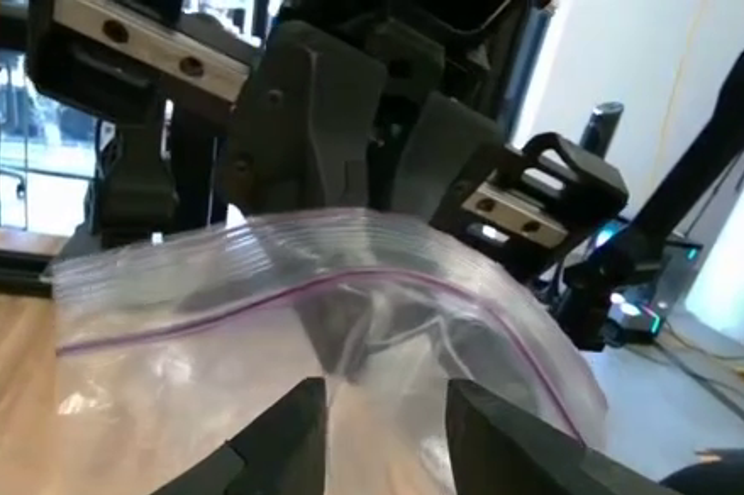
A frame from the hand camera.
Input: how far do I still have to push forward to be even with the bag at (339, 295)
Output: 1.9 centimeters forward.
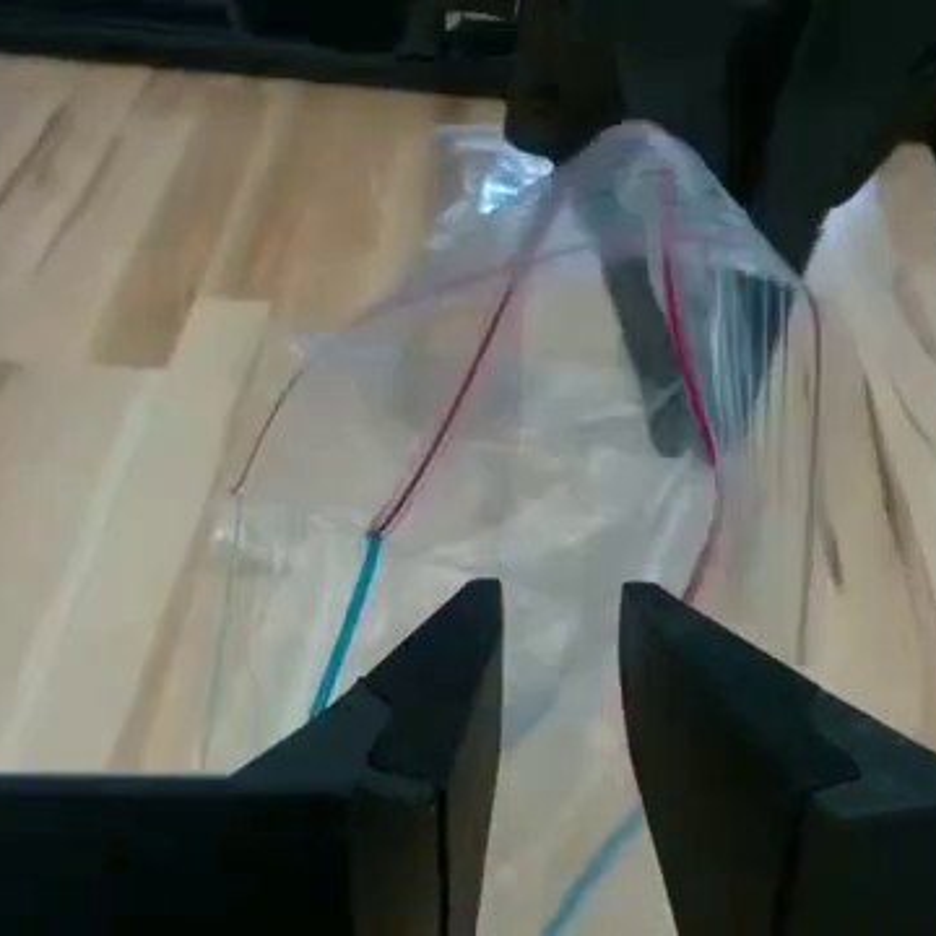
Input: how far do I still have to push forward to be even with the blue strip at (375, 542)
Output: 22.4 centimeters forward.
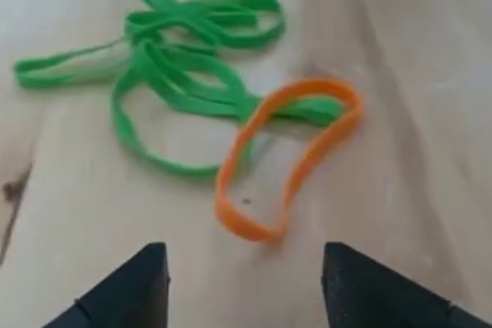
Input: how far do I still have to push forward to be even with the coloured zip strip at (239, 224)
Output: 2.6 centimeters forward.
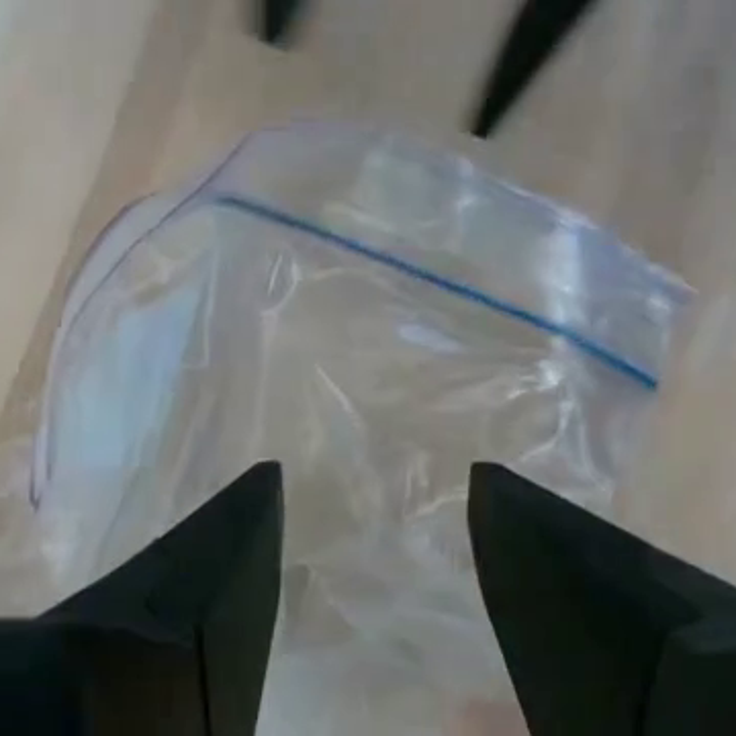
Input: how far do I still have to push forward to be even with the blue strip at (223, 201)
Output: 4.5 centimeters forward.
